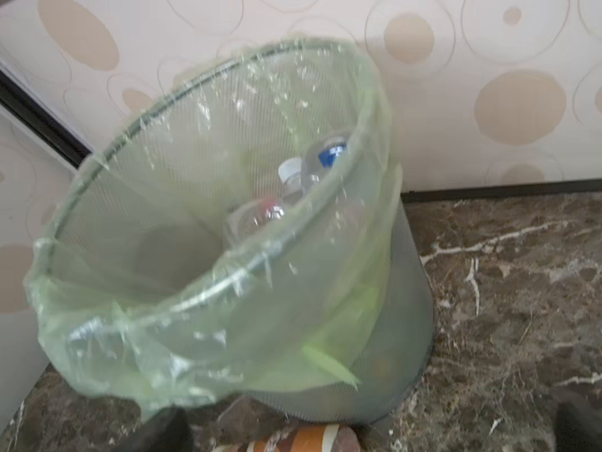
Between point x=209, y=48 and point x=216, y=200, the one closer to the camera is point x=216, y=200.
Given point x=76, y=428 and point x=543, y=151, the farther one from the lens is point x=76, y=428.
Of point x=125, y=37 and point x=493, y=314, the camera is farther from point x=125, y=37.
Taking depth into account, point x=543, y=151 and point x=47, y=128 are 81.9cm apart.
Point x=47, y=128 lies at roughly 75.5cm from the camera.
